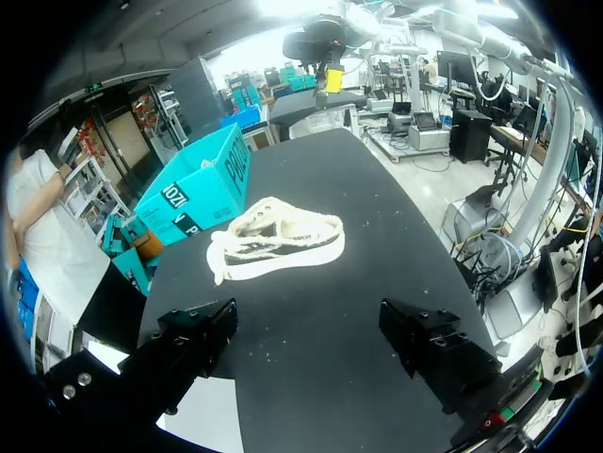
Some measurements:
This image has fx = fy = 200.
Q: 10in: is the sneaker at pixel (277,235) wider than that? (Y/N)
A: N
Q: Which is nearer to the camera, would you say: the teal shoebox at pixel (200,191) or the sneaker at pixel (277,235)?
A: It's the sneaker.
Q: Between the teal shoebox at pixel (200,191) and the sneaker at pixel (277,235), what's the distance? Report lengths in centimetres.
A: It's about 24.8cm.
